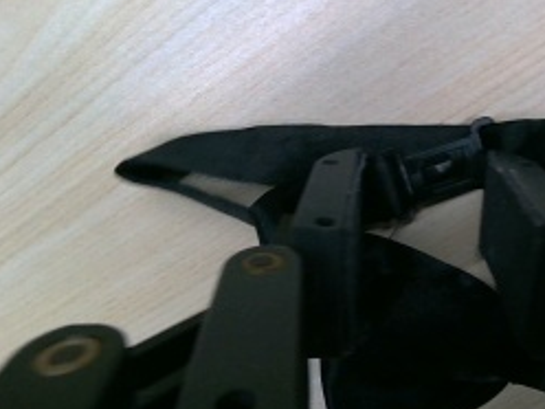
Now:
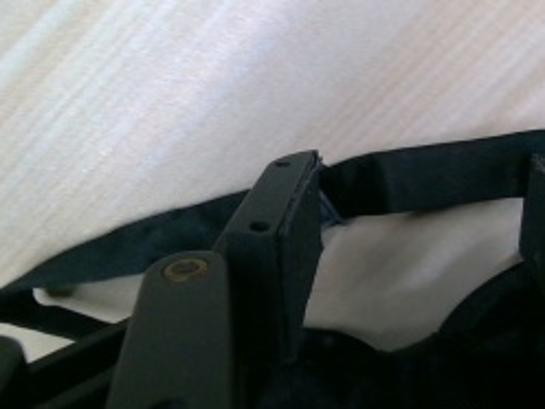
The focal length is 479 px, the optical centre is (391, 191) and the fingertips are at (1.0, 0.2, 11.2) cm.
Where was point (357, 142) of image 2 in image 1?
[529, 97]
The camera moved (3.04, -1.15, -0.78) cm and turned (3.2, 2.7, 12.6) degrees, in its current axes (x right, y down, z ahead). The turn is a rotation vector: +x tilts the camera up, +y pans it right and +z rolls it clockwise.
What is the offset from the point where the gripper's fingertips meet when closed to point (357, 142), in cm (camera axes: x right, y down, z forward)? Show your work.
In image 1: (529, 97)
Lens distortion: small
Corrected for the turn = (529, 97) rotated by (-3.2, -2.7, -12.6) degrees = (483, 101)
Shift in x = 483 − 357 = 126 px
Pixels from centre = 483 − 391 = 92 px
Depth = (focal length × move right − pixels from centre × move ahead) ÷ shift = (479 × 3.04 − 92 × (-0.78)) ÷ 126 = (1456.16 − (-71.76)) ÷ 126 = 1527.92 ÷ 126 = 12.1 cm
Right of the camera = (x − centre x) × depth ÷ focal length = (357 − 391) × 12.1 ÷ 479 = -0.9 cm
Down from the camera = (y − centre y) × depth ÷ focal length = (142 − 191) × 12.1 ÷ 479 = -1.2 cm
Offset = (right, down, depth) − fingertips = (-0.9, -1.2, 12.1) − (1.0, 0.2, 11.2) = (-1.9, -1.4, 0.9) cm
Would the fingertips close on that exact spot? maybe
